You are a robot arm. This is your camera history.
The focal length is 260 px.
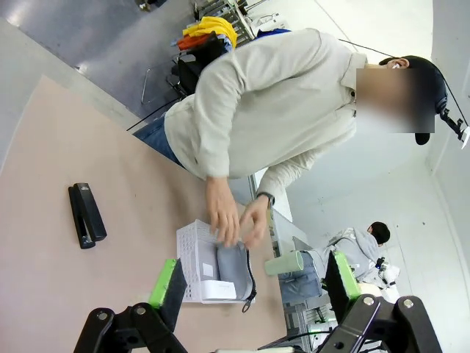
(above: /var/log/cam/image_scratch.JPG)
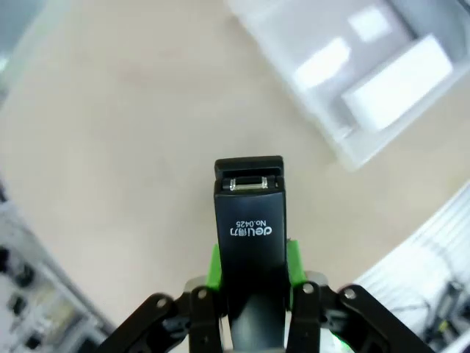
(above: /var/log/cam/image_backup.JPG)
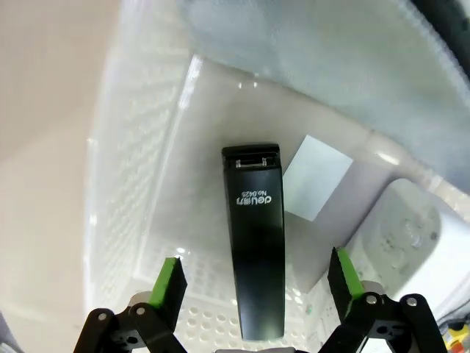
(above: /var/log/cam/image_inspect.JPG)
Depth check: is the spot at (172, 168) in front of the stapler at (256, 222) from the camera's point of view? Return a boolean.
false

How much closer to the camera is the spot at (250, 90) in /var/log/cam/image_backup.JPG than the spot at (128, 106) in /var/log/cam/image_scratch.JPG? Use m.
1.35 meters

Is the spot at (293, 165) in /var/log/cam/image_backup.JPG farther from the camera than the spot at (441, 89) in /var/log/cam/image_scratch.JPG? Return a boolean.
false

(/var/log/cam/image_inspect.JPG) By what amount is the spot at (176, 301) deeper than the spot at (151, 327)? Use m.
0.04 meters

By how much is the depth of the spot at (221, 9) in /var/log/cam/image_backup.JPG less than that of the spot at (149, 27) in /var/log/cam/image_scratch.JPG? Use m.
1.95 meters

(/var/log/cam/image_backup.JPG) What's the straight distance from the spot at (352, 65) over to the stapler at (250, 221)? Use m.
0.29 meters

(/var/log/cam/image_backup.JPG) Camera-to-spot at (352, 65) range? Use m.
0.29 meters

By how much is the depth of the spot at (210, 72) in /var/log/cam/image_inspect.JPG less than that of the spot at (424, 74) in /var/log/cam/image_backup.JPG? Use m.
0.07 meters

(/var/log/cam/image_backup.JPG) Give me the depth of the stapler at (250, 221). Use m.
0.11 meters

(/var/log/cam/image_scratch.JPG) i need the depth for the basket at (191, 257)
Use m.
0.65 meters

